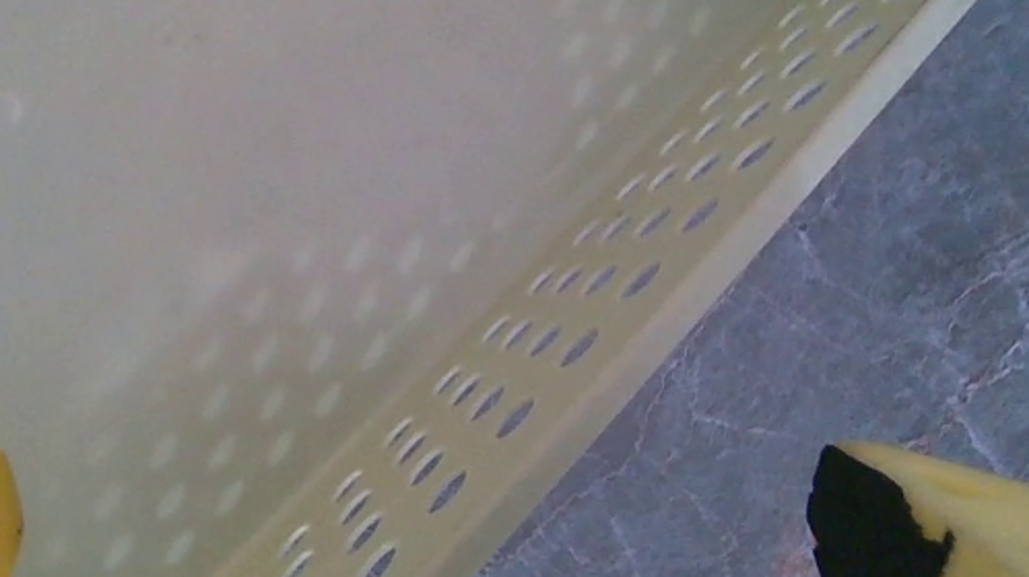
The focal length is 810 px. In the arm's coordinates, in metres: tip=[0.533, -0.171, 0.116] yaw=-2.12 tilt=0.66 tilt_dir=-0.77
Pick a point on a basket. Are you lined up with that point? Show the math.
Basket: at (281, 89)
Spot straight below the gripper: (346, 416)
Offset right in the image ≈ -0.016 m
Offset up in the image ≈ 0.076 m
Image right, in the arm's axes = (cos(yaw), sin(yaw)) = (cos(-2.12), sin(-2.12)) = (-0.522, -0.853)
Image up, in the arm's axes = (-sin(yaw), cos(yaw)) = (0.853, -0.522)
Move = offset right × image right + offset up × image up = -0.016 × (-0.522, -0.853) + 0.076 × (0.853, -0.522) = (0.073, -0.026) m
Goal = tip + move = (0.533, -0.171) + (0.073, -0.026) = (0.606, -0.197) m
Length of the move = √(0.073² + (-0.026)²) = 0.077 m
Lined up (within 0.02 m)? 0.077 ≥ 0.02, so no
